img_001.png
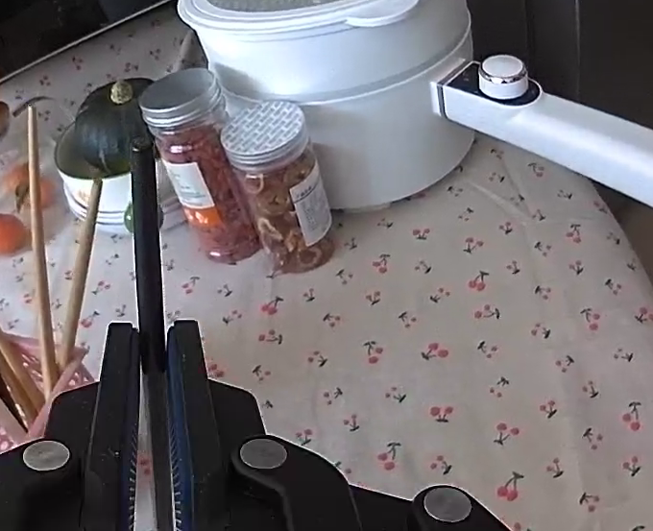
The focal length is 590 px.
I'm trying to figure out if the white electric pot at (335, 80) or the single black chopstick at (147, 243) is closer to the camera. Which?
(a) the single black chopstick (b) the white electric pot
(a) the single black chopstick
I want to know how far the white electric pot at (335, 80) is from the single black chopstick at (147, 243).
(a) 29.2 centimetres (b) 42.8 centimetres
(a) 29.2 centimetres
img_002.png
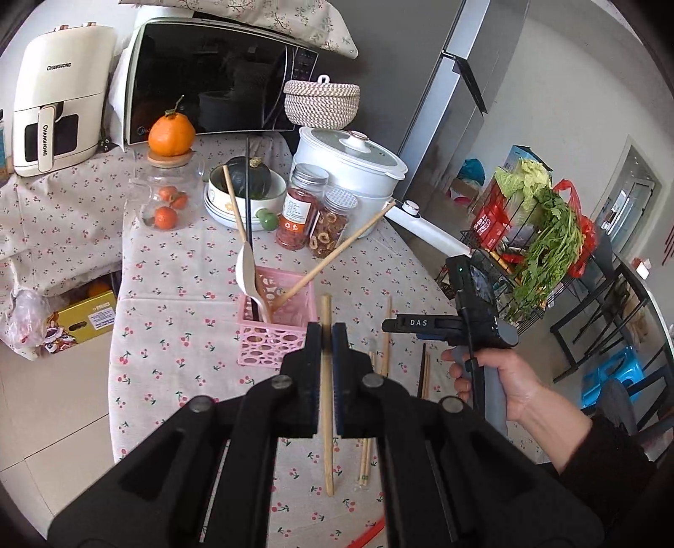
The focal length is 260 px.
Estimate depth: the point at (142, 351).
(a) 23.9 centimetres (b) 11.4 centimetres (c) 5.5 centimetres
(a) 23.9 centimetres
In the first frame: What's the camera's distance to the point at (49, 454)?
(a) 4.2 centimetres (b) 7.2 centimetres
(b) 7.2 centimetres
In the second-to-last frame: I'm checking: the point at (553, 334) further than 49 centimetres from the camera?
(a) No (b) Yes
(a) No
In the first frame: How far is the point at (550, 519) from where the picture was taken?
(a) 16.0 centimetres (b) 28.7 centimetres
(b) 28.7 centimetres
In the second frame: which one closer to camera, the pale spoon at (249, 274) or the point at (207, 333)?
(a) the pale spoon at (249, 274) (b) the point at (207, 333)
(a) the pale spoon at (249, 274)
